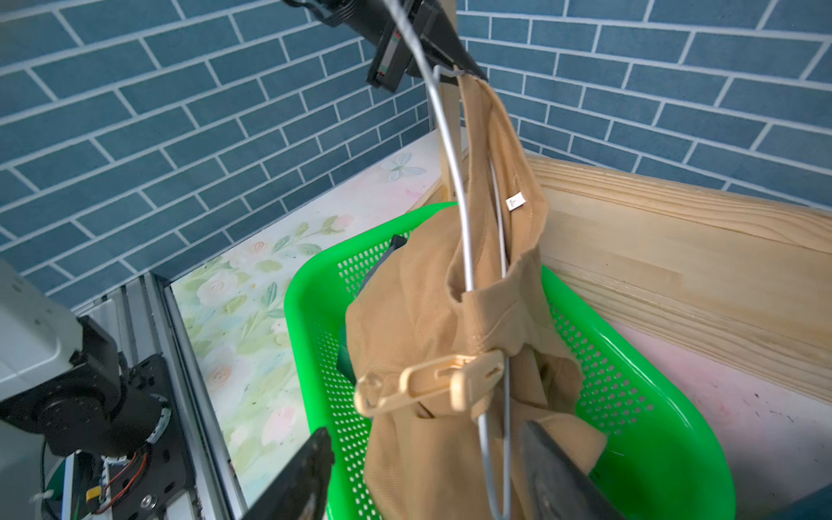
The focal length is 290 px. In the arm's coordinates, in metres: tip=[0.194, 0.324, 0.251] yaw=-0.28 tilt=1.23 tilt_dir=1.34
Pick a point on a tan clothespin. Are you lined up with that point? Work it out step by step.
Tan clothespin: at (432, 382)
Spot straight below the gripper: (443, 497)
Offset right in the image ~ 0.002 m
Offset up in the image ~ 0.025 m
Image right, in the arm's axes = (cos(yaw), sin(yaw)) = (cos(-0.28), sin(-0.28)) = (0.961, -0.276)
Image up, in the arm's axes = (-sin(yaw), cos(yaw)) = (0.276, 0.961)
Move = offset right * image right + offset up * image up = 0.002 * (0.961, -0.276) + 0.025 * (0.276, 0.961) = (0.009, 0.023) m
Target = tip + move = (0.194, 0.324) + (0.009, 0.023) = (0.203, 0.347) m
Distance to move = sqrt(0.009**2 + 0.023**2) = 0.025 m
Lined up (within 0.02 m)? 0.025 >= 0.02, so no
